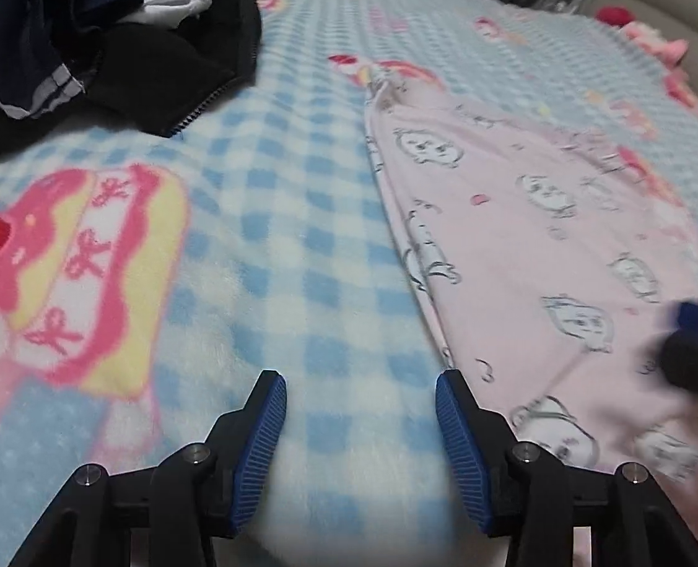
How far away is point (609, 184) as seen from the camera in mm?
288

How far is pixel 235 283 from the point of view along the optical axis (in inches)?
5.32

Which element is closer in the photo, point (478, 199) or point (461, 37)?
point (478, 199)

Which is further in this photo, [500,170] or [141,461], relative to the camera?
[500,170]

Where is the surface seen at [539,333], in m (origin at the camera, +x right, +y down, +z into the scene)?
(0.080, 0.021, 0.146)

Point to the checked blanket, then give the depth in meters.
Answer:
(294, 181), 0.182 meters

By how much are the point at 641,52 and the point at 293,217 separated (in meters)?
1.026

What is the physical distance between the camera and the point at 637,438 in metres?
0.118

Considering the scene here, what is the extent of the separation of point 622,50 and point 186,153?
105.6 centimetres

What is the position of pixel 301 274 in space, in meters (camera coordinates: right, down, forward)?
(-0.018, -0.003, 0.147)

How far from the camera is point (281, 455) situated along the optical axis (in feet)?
0.336

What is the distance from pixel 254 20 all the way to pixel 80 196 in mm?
213

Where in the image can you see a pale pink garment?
(542, 242)

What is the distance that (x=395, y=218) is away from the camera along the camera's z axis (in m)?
0.181

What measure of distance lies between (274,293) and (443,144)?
0.162 m

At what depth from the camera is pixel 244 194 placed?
0.557 feet

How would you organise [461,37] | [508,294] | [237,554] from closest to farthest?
1. [237,554]
2. [508,294]
3. [461,37]

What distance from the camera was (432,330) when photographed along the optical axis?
141mm

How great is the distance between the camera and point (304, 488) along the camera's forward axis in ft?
0.320
